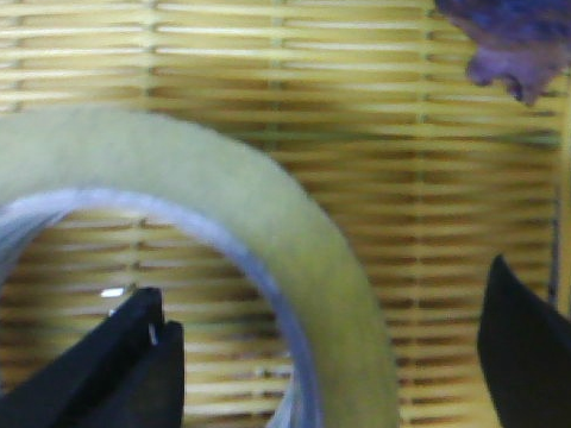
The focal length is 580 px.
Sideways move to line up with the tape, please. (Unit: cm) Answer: left 5.5cm
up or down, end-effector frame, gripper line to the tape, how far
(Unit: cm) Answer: up 3.4cm
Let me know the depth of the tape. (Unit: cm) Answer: 10.3cm
